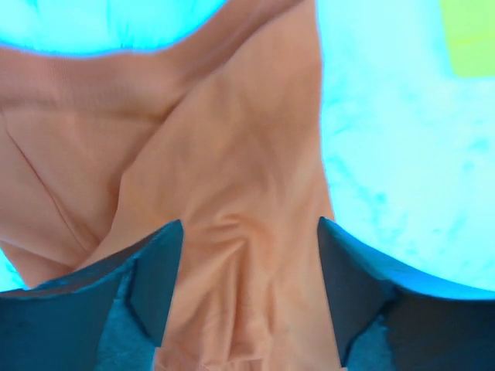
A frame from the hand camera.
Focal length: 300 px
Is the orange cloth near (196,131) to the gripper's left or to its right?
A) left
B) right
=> A)
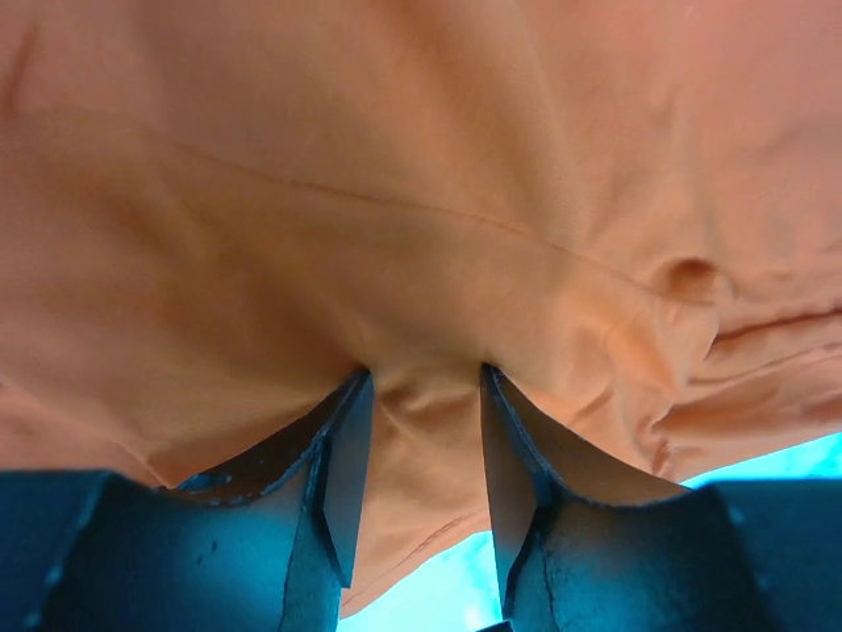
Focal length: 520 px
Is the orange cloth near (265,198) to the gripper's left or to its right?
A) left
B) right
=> A)
